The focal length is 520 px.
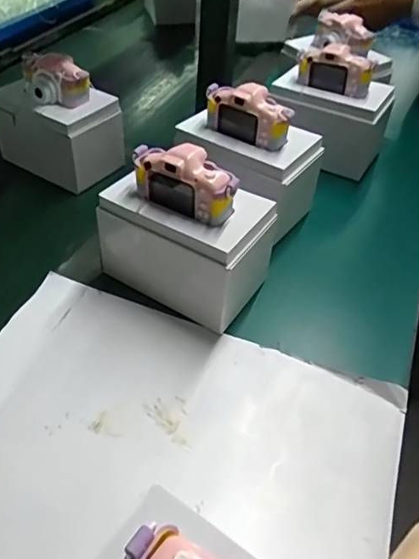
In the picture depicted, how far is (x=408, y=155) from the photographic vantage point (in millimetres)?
826

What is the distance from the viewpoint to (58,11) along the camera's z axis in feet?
3.412

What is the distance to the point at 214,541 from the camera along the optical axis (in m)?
0.261

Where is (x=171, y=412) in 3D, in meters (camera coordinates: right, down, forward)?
(-0.031, 0.106, 0.420)

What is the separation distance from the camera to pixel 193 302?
1.786ft

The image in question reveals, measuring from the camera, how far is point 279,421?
42.3cm

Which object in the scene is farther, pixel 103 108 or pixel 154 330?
pixel 103 108

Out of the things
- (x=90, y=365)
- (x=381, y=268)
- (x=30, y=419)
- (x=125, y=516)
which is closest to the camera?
(x=125, y=516)

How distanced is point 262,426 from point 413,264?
0.664m

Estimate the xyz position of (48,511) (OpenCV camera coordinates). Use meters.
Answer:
(-0.110, 0.159, 0.359)

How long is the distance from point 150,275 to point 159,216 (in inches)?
4.16

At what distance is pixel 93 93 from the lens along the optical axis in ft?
2.055

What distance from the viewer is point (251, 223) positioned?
496 millimetres

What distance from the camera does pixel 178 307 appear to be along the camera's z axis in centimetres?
55.1

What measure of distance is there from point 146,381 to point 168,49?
903mm

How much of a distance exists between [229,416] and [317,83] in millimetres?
439

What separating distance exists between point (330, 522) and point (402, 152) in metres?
0.618

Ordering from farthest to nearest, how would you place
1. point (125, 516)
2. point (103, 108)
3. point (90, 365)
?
point (103, 108), point (90, 365), point (125, 516)

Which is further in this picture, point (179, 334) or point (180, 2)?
point (180, 2)

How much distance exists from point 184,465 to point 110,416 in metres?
0.071

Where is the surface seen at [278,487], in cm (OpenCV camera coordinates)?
(5.0, 15.1, 38.7)

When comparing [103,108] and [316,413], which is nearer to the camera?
[316,413]

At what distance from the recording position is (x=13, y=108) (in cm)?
61.6
